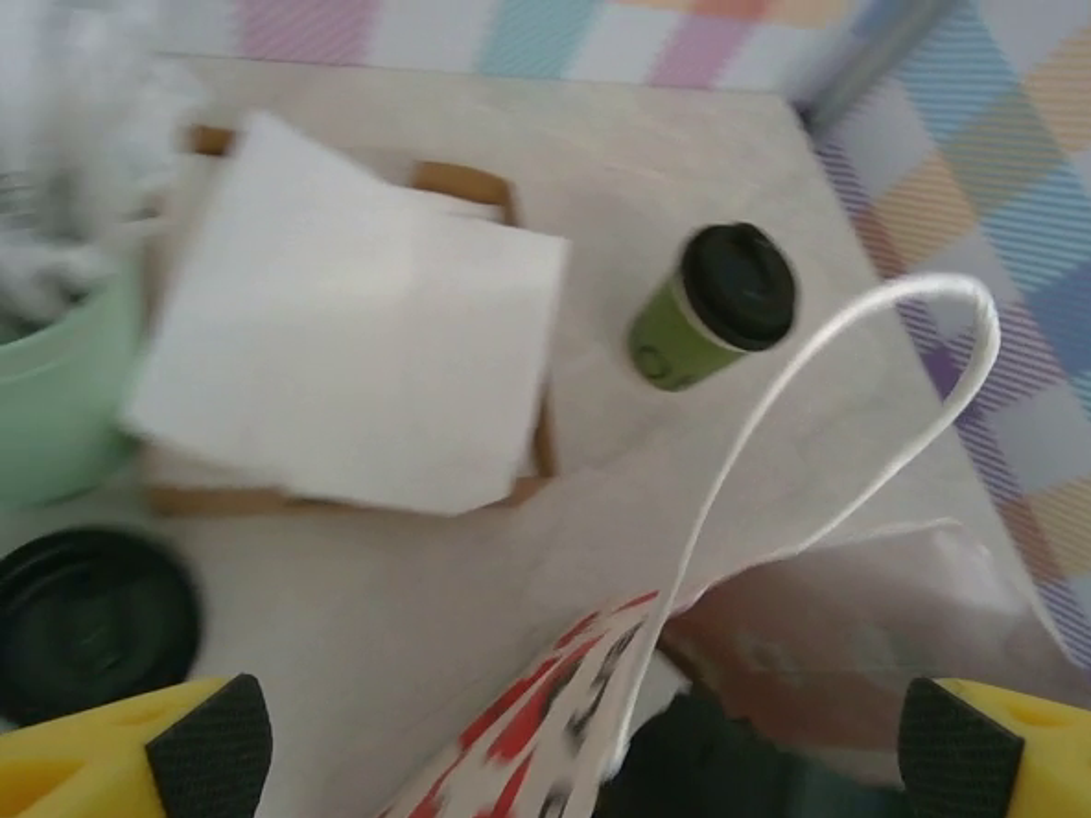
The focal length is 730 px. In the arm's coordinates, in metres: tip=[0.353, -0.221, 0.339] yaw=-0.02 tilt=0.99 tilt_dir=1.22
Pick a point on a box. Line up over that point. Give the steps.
Box: pixel (465, 183)
Spot straight below the gripper: (291, 780)
Offset right in the image ≈ 0.042 m
Offset up in the image ≈ 0.351 m
Image right, in the arm's axes = (cos(yaw), sin(yaw)) = (cos(-0.02), sin(-0.02)) = (1.000, -0.020)
Image up, in the arm's axes = (-sin(yaw), cos(yaw)) = (0.020, 1.000)
Move = offset right · image right + offset up · image up = 0.042 · (1.000, -0.020) + 0.351 · (0.020, 1.000) = (0.049, 0.350) m
Goal = tip + move = (0.353, -0.221) + (0.049, 0.350) = (0.402, 0.129) m
Distance to move = √(0.049² + 0.350²) = 0.353 m
Lined up already (within 0.02 m)? 0.353 ≥ 0.02, so no
